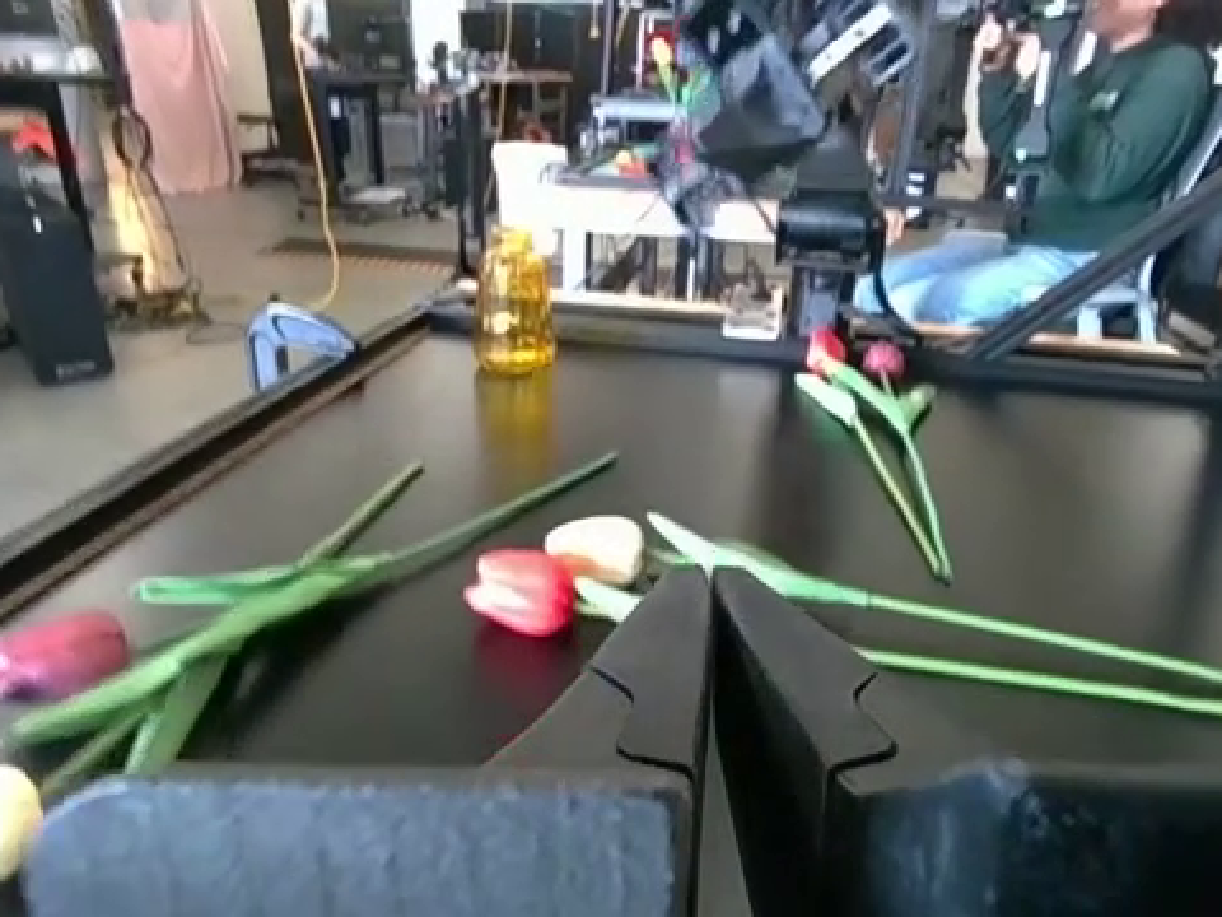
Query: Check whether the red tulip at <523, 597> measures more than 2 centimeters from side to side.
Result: yes
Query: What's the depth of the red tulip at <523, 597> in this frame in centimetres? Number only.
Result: 35.6
